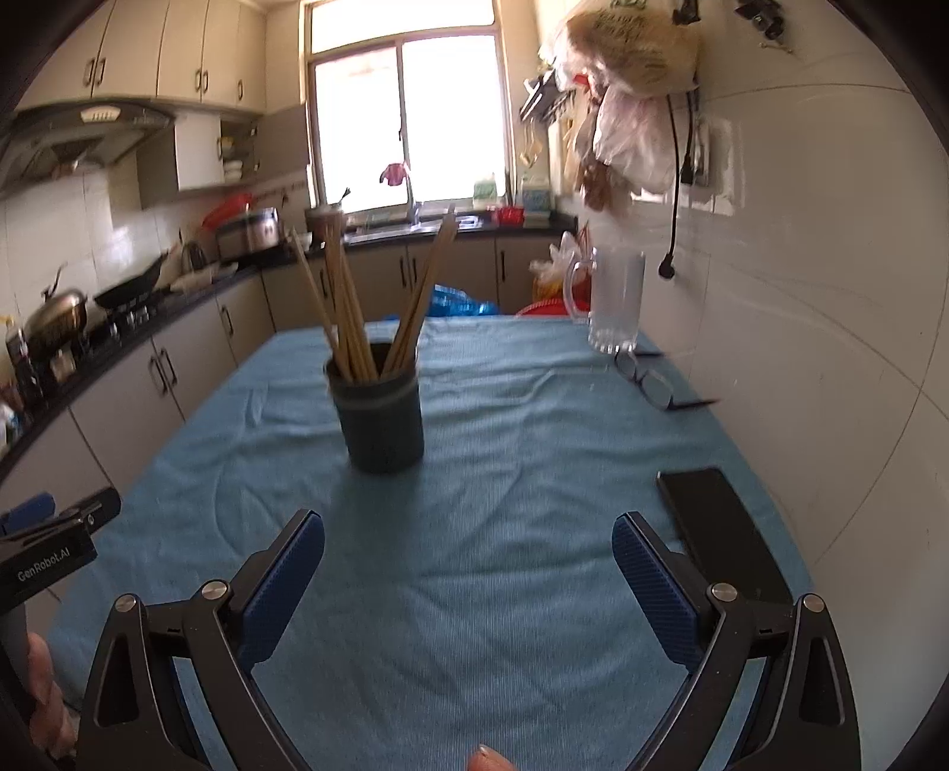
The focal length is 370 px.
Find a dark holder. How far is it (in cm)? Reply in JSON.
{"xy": [380, 416], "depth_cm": 29.0}
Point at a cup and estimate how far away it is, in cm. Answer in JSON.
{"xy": [617, 274], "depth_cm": 46.0}
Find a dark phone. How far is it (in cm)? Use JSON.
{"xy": [726, 547], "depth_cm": 21.5}
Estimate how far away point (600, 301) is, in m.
0.50
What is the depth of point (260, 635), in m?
0.06
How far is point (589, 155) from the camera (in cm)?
76.6
